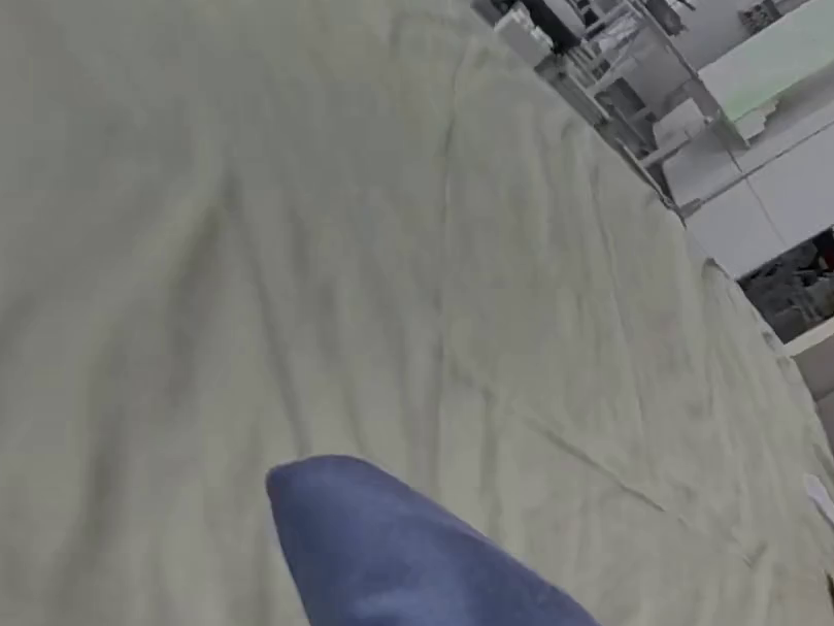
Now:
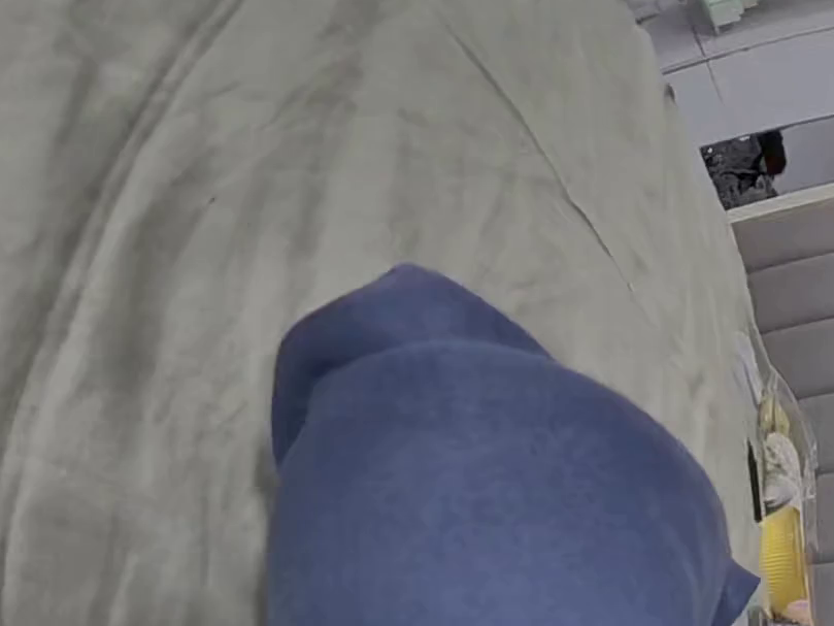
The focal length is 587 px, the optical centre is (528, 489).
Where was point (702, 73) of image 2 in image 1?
[743, 191]
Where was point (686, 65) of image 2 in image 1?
[726, 186]
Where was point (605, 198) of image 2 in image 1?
[655, 461]
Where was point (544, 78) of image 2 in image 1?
[597, 398]
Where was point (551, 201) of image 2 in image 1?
[613, 504]
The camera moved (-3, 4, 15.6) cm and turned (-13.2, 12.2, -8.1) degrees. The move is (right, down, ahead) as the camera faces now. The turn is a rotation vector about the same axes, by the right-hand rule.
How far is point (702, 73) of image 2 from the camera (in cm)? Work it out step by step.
In image 1: (743, 191)
Lens distortion: too large to triangulate
Depth by eye ≈ 269.8 cm
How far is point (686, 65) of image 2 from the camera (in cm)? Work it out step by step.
In image 1: (726, 186)
Lens distortion: too large to triangulate
Depth by eye ≈ 280.6 cm
